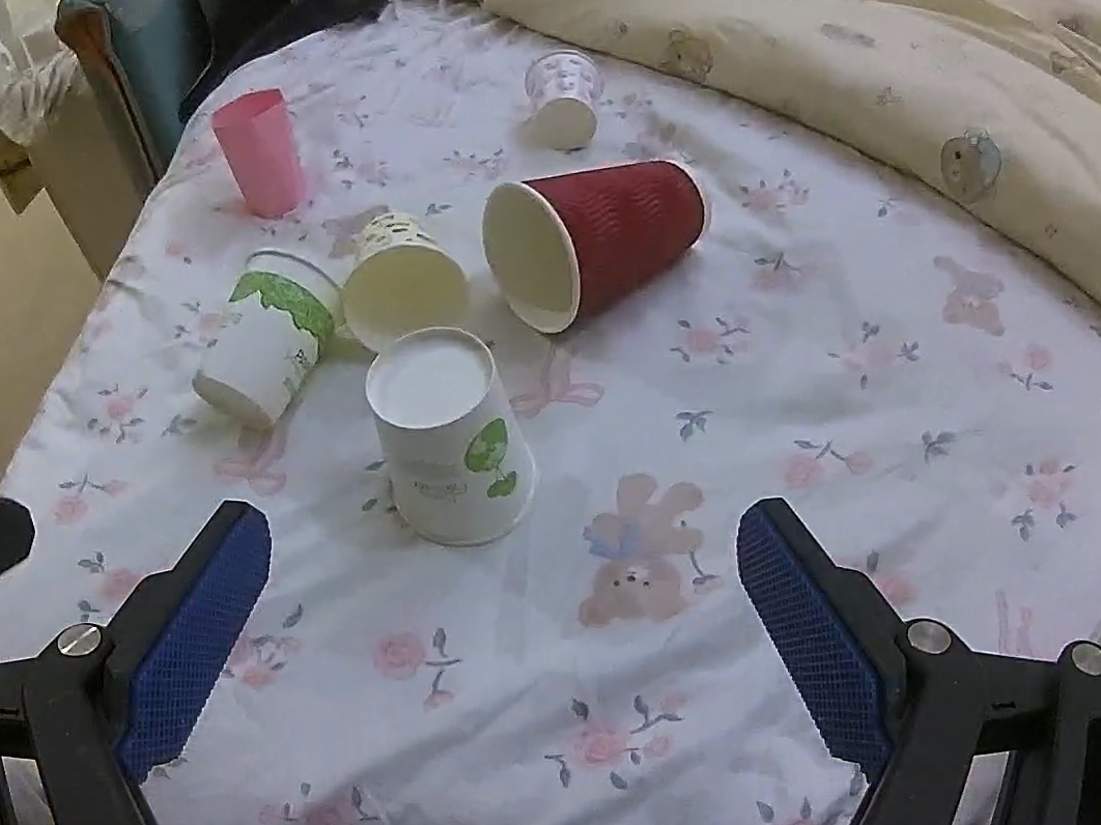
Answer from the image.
Query: Does the red ribbed cup at (600,232) fail to be farther from the lens than the small patterned cup at (564,101)?
Options: yes | no
Result: yes
Query: Which way in the image should the pink cup at (260,148) be dragged so it ends up nearer the small patterned cup at (564,101), left or right?
Options: right | left
Result: right
